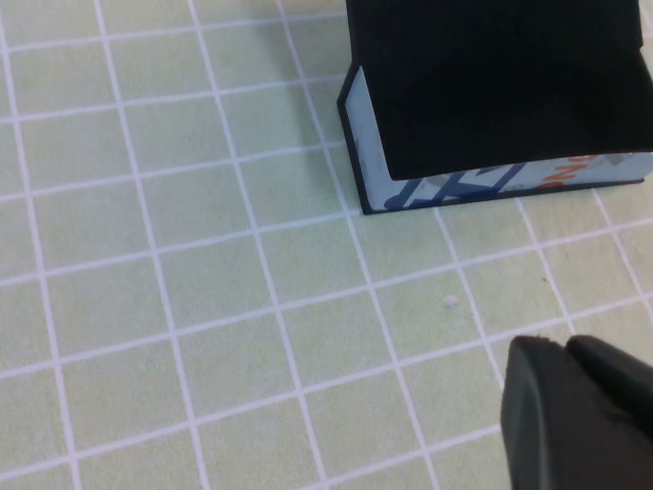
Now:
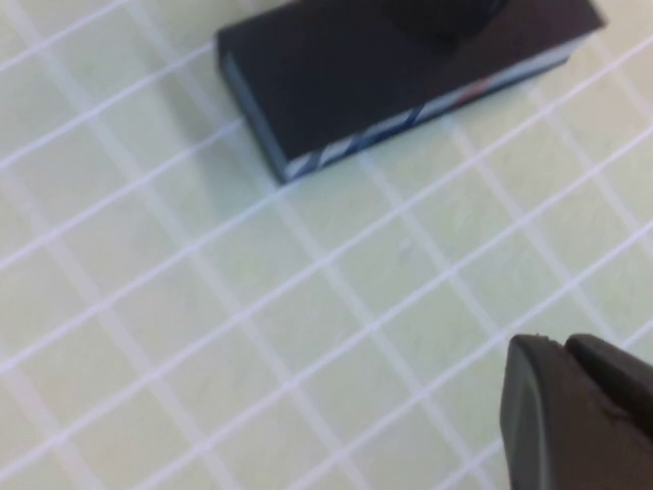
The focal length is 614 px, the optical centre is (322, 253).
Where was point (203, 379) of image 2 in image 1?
[225, 352]
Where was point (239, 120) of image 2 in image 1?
[339, 143]
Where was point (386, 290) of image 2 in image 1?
[422, 333]
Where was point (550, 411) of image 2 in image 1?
on the gripper
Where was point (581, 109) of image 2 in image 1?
[645, 239]
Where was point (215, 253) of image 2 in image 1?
[277, 245]
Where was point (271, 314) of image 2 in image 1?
[309, 317]
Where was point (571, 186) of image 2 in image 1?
[621, 302]
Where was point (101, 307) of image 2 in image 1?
[158, 255]
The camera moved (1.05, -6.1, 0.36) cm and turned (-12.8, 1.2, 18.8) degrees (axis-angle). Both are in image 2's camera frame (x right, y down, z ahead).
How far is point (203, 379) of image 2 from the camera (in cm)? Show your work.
Same point in image 1: (225, 352)
Lens distortion: small
Corrected for the turn = (225, 352) rotated by (12.8, -1.2, -18.8) degrees = (228, 244)
Disparity in y = 244 − 379 = -135 px
Pixels from centre = 244 − 253 = -9 px
Depth = (focal length × move down − pixels from centre × move ahead) ÷ disparity = (614 × (-6.1) − (-9) × 0.36) ÷ (-135) = (-3745.4 − (-3.24)) ÷ (-135) = -3742.16 ÷ (-135) = 27.7 cm
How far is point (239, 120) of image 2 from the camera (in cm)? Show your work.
Same point in image 1: (339, 143)
Lens distortion: small
Corrected for the turn = (339, 143) rotated by (12.8, -1.2, -18.8) degrees = (265, -2)
Disparity in y = -2 − 120 = -122 px
Pixels from centre = -2 − 253 = -255 px
Depth = (focal length × move down − pixels from centre × move ahead) ÷ disparity = (614 × (-6.1) − (-255) × 0.36) ÷ (-122) = (-3745.4 − (-91.8)) ÷ (-122) = -3653.6 ÷ (-122) = 29.9 cm
